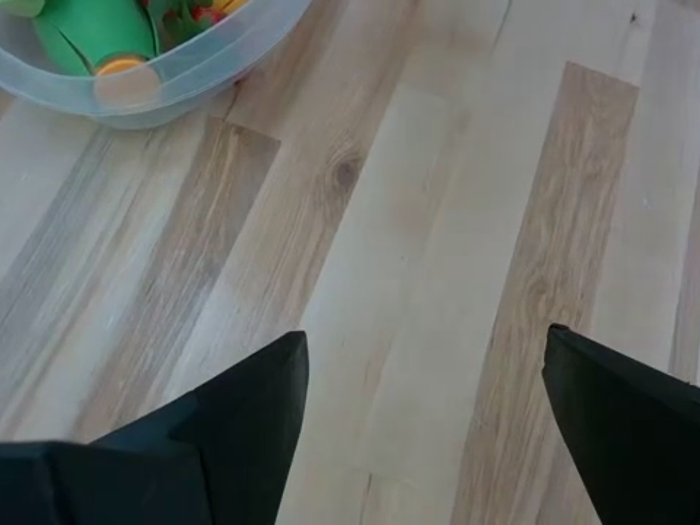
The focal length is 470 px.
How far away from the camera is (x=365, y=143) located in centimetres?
25.1

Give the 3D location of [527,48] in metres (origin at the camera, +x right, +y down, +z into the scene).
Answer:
(0.105, -0.127, 0.274)

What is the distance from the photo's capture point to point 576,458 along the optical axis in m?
0.088

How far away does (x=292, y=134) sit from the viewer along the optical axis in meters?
0.250

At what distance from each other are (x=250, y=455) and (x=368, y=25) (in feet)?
0.855

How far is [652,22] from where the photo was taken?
285 mm

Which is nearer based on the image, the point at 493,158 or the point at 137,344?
the point at 137,344

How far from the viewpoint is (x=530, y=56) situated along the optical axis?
27.2cm

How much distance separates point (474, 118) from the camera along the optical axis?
0.258 meters

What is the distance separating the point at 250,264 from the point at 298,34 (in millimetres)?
137

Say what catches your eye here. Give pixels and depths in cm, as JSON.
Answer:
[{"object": "tupperware", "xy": [129, 78], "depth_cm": 20.3}]

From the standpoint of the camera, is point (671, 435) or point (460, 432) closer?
point (671, 435)

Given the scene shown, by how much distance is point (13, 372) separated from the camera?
8.31 inches

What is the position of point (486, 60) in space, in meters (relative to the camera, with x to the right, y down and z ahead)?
(0.079, -0.117, 0.270)

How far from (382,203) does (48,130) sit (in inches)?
6.72

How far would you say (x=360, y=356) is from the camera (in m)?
0.219

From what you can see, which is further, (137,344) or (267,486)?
(137,344)

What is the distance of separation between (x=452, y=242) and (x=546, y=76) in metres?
0.121
